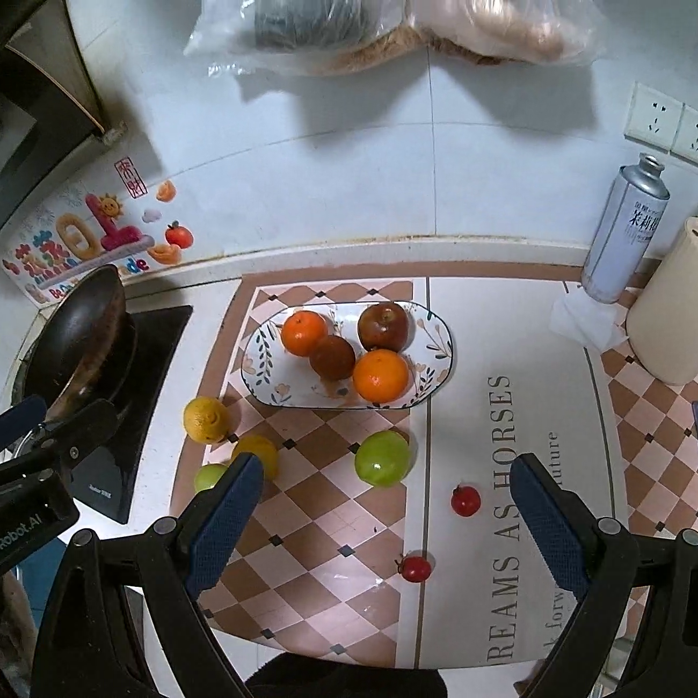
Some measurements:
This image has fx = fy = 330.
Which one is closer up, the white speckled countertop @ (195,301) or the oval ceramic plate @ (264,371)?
The oval ceramic plate
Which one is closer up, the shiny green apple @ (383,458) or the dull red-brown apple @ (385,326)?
The shiny green apple
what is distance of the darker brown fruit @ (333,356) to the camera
Approximately 15.1 inches
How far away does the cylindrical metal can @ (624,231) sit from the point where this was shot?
Approximately 13.1 inches
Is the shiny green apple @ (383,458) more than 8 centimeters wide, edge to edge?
No
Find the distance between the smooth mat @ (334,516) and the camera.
Approximately 13.3 inches
